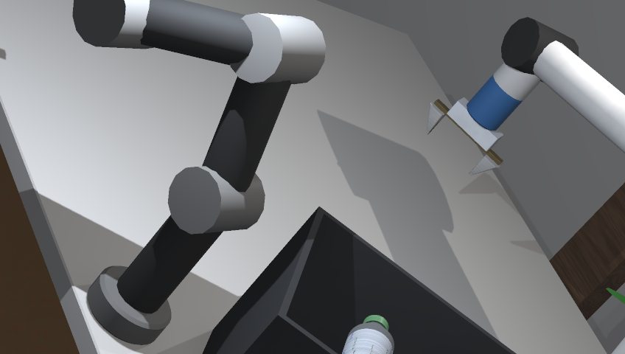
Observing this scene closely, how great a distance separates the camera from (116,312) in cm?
194.8

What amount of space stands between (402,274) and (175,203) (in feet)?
0.961

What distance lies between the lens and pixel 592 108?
2.310m

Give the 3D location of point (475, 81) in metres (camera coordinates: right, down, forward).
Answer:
(0.423, -0.247, 4.476)

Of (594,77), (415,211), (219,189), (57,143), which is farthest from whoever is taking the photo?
(415,211)

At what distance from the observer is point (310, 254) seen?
202.5cm

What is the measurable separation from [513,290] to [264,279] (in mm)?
798

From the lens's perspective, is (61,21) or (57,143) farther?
(61,21)

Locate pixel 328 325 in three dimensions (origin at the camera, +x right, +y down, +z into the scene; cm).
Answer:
(1.9, 17.7, 206.1)

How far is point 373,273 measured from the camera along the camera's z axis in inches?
79.60

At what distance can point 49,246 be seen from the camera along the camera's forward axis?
2.037m

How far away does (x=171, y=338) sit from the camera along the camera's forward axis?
2031mm

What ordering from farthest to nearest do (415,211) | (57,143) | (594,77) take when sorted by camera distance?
(415,211)
(594,77)
(57,143)

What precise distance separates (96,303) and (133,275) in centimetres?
5.4

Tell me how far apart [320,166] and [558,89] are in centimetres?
40.9

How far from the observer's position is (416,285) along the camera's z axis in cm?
201.9

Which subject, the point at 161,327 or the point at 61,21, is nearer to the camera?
the point at 161,327

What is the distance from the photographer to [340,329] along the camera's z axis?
6.761 feet

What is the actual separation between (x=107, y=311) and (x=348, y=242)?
290mm

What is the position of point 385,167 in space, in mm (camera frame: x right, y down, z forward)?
(115, -16, 2748)

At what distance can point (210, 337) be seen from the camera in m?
2.077

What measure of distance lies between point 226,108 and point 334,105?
0.929 m
